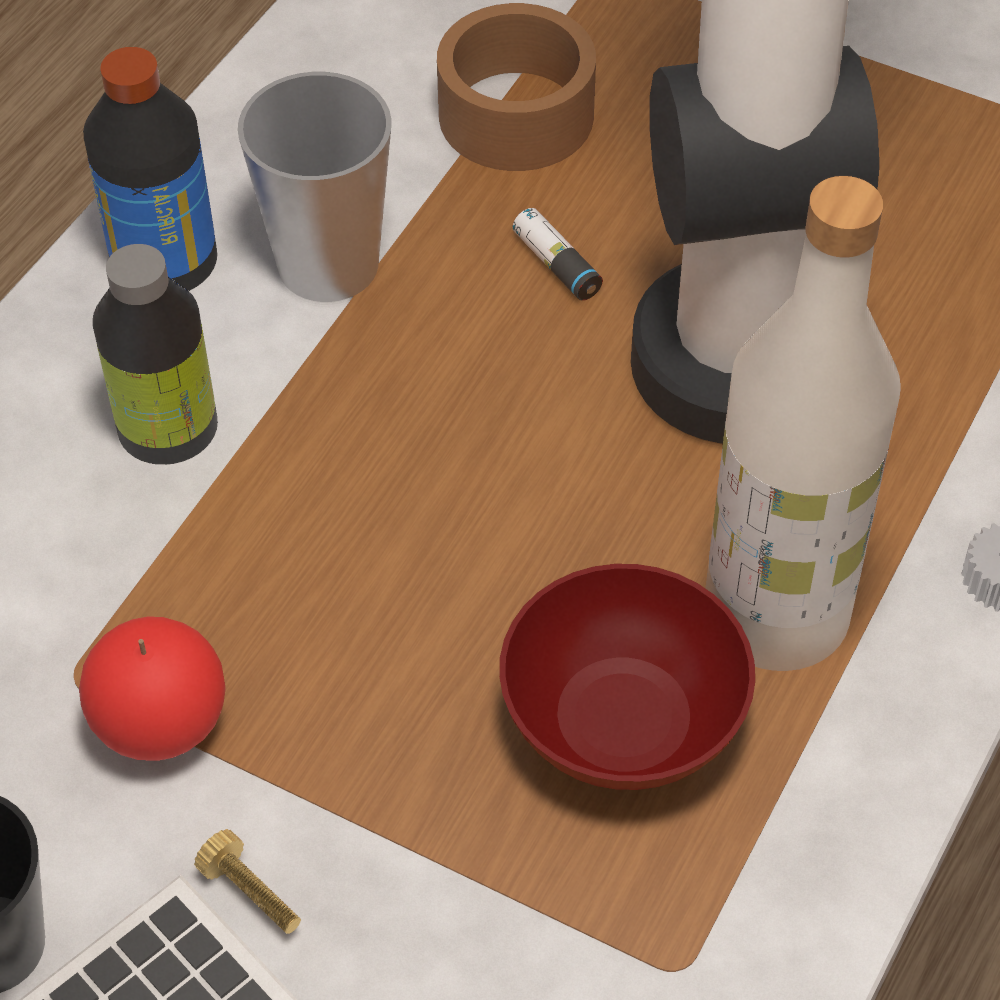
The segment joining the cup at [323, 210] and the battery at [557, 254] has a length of 0.15 metres.
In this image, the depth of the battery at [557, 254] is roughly 1.29 metres.
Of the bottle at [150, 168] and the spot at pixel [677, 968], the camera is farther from the bottle at [150, 168].
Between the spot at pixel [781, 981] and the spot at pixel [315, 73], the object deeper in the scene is the spot at pixel [315, 73].
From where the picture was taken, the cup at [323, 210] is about 1.21 metres away.
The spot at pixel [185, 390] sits 1.18 metres from the camera.
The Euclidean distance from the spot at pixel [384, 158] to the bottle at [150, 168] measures 0.13 metres.
